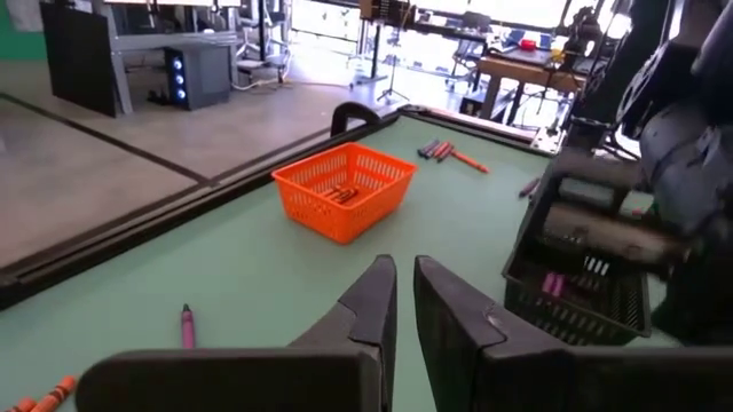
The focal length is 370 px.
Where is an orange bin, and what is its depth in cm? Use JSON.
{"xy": [352, 166], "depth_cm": 52.5}
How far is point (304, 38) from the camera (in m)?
3.924
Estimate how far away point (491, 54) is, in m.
1.873
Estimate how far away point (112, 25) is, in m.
2.147
